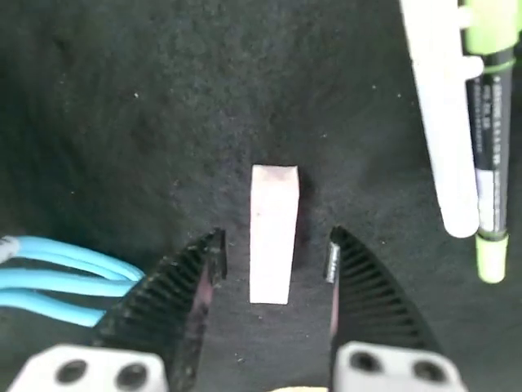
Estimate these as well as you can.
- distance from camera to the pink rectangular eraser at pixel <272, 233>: 13cm
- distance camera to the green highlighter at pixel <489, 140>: 11cm
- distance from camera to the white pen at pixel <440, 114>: 11cm
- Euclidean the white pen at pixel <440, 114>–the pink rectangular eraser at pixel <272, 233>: 7cm
